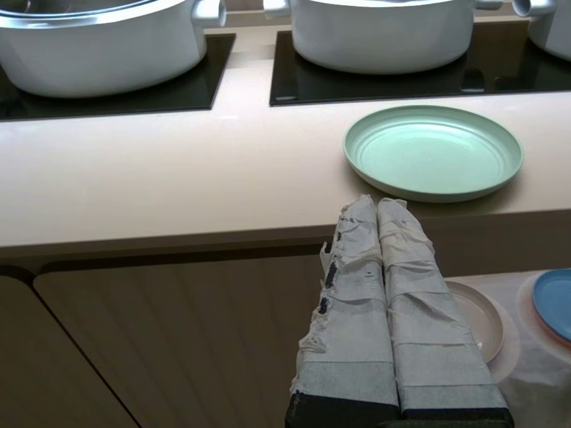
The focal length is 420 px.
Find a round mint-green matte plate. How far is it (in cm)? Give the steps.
Location: (431, 153)
Opposite edges: (346, 154), (523, 154)
Size in pixels = 523 - 346 = 177 px
Actual size ≈ 19.5 cm
Depth = focal length · actual size / size in pixels = 420 · 19.5 / 177 = 46.3 cm
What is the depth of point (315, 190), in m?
0.462
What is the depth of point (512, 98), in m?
0.628
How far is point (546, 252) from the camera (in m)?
0.471
